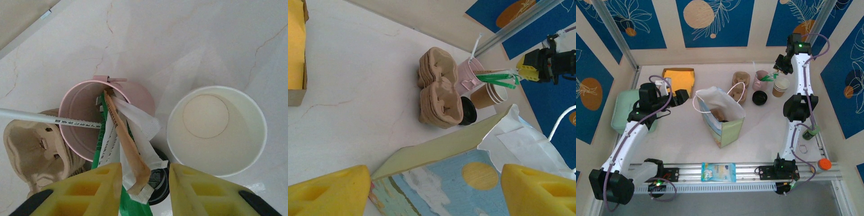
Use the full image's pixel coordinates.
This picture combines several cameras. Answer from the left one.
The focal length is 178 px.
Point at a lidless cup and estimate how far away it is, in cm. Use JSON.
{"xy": [216, 130], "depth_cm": 24.4}
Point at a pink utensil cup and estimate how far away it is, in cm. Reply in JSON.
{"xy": [80, 108], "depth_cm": 23.5}
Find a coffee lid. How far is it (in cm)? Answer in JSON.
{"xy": [158, 181], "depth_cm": 27.9}
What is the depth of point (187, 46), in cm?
27.0
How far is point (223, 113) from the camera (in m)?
0.24
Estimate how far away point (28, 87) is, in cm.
35.2
